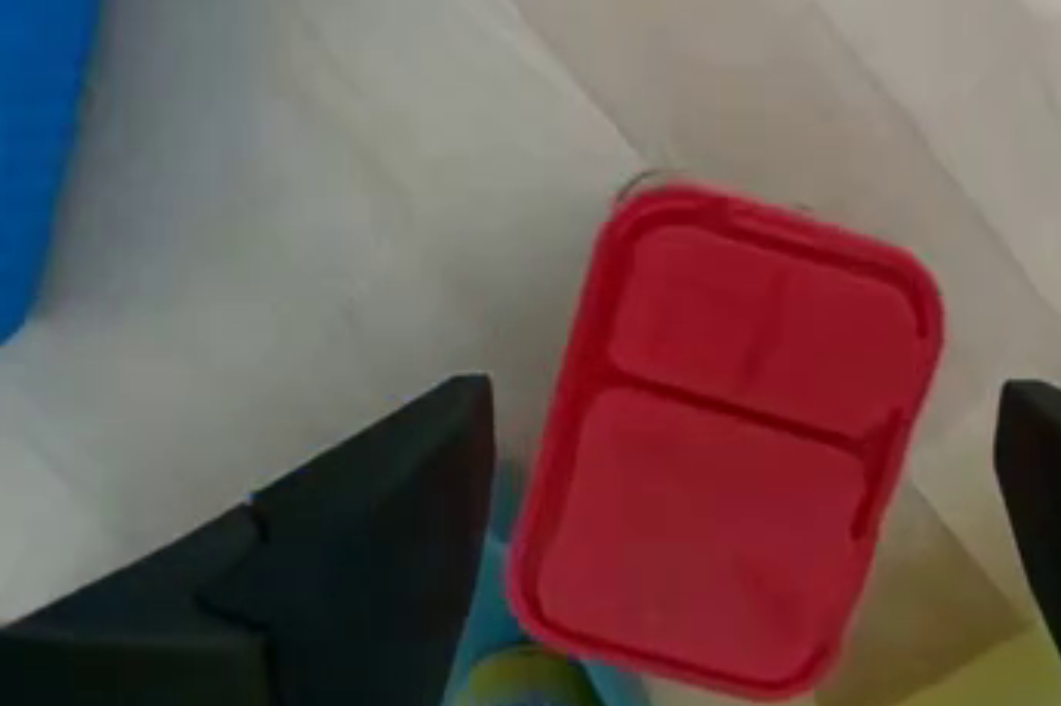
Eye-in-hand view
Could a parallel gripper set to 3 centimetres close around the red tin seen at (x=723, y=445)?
No.

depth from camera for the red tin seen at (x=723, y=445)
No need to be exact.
13 centimetres.

